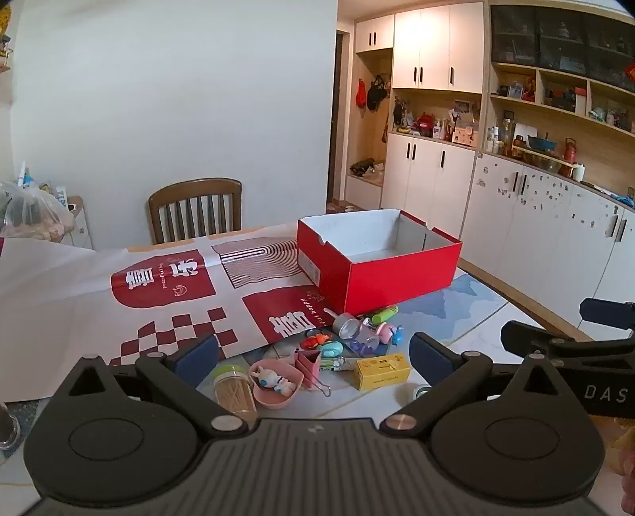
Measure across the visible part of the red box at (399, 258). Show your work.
Physical size ~ 32.9 cm
Edges: (302, 268), (459, 253)
Size in pixels = sqrt((459 - 302)**2 + (268 - 253)**2) = 158 px
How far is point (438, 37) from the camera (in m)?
1.826
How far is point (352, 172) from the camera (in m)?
3.376
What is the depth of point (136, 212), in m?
1.189
